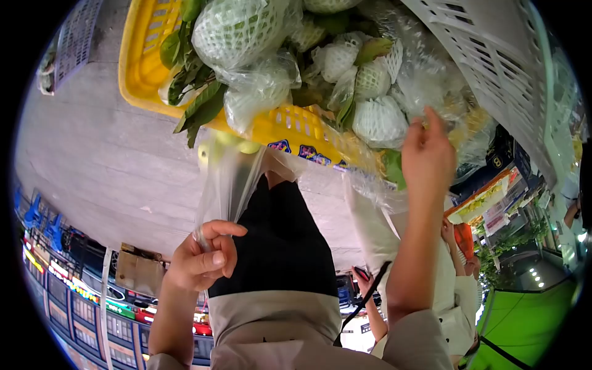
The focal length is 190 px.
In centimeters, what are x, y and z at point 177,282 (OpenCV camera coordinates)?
(-18.6, 14.1, 20.6)

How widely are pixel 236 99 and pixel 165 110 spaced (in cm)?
10.8

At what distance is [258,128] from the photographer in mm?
269

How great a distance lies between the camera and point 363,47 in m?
0.24

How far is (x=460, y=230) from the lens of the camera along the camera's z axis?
0.84 m

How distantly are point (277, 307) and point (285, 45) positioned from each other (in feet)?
1.63

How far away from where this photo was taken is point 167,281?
0.21m

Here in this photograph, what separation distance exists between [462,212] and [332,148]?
1100mm

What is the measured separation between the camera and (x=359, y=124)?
13.02 inches

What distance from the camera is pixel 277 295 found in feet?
1.16

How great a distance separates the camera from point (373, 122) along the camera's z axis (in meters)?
0.31

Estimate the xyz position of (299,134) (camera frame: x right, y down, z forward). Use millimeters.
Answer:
(-7, -86, 307)

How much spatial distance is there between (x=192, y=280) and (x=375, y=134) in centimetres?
37.9

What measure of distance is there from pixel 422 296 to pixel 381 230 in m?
0.44

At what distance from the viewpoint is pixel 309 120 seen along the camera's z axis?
345 millimetres

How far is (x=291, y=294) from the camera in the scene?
0.36 meters

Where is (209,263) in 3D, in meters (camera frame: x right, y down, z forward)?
(-0.113, 0.092, 0.194)

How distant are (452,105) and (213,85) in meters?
0.37
